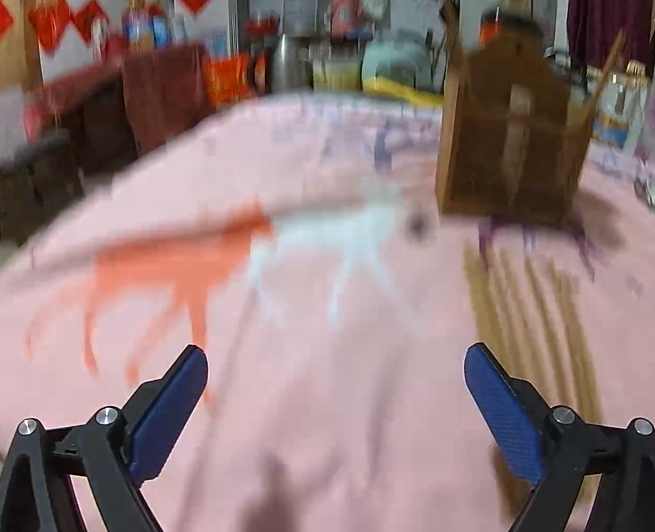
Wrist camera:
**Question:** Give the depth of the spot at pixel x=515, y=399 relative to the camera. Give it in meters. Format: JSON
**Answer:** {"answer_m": 0.075}

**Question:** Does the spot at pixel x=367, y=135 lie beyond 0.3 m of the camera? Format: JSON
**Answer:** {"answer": true}

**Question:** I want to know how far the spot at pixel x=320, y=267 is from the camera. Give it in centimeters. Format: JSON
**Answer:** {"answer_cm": 24.2}

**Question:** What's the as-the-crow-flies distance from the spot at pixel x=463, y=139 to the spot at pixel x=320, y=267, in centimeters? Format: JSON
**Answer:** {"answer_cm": 16.6}

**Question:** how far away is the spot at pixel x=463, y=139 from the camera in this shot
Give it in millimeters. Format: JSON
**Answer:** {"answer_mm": 251}

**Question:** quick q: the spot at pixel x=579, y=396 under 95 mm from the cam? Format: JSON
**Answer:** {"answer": false}

